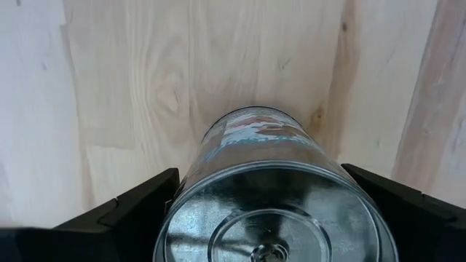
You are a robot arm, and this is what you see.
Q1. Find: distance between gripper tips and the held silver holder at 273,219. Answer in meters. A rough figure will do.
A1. 0.04

